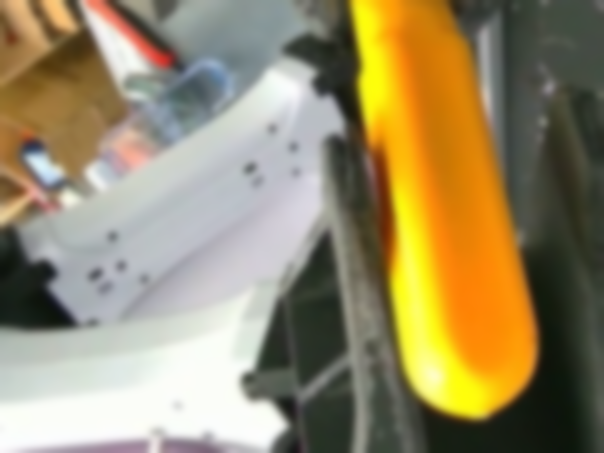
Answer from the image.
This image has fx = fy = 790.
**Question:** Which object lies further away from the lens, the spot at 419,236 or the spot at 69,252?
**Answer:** The spot at 69,252, by depth.

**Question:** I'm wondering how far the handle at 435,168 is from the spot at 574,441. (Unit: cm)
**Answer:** ~7.9 cm

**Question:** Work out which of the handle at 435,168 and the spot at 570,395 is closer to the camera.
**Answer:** The handle at 435,168, it seems.

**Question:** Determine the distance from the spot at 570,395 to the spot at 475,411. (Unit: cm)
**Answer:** About 6.2 cm.

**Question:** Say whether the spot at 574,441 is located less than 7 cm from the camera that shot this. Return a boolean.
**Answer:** False

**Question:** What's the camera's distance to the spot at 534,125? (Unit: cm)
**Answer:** I'd estimate 61.1 cm.

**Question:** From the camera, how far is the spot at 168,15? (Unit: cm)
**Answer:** About 82.8 cm.

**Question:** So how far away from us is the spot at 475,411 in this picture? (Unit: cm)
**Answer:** 9.7 cm from the camera.

